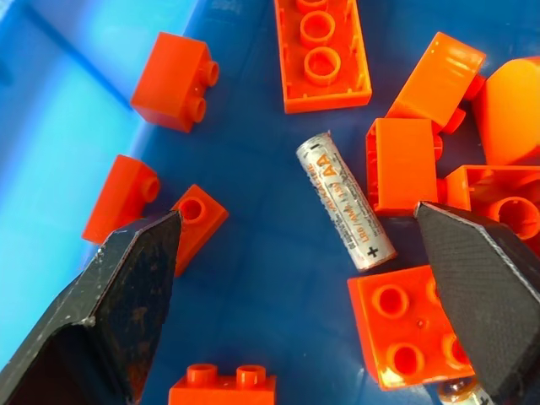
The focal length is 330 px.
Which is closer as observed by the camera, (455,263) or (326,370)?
(455,263)

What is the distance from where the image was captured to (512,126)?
106 mm

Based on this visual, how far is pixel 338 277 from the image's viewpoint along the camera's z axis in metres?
0.116

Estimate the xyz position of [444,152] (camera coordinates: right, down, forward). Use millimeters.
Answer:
(65, -19, 123)

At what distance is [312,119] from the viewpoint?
0.129 meters

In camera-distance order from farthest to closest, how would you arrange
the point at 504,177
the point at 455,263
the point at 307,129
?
the point at 307,129
the point at 504,177
the point at 455,263

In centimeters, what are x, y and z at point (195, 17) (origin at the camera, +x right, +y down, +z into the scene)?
(-3.1, -7.9, 14.0)

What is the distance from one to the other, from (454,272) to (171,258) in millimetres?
73

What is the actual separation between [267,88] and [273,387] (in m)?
0.107

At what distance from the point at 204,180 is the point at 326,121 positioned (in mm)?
52

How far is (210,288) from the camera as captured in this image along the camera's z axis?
117mm

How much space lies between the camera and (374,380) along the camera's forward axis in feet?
0.354

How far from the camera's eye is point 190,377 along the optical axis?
10.0cm

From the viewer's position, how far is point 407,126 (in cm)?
11.3

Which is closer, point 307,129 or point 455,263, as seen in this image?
point 455,263

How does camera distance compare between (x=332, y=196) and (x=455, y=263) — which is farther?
(x=332, y=196)

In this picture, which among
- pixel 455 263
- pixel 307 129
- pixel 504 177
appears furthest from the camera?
pixel 307 129

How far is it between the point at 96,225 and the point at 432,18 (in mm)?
149

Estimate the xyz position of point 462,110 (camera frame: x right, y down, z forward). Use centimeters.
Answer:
(7.4, -3.6, 12.6)

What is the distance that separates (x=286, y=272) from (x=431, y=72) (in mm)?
87

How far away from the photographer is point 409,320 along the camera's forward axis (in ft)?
0.322

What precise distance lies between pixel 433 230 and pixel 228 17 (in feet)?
0.384

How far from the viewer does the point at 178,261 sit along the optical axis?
0.112m
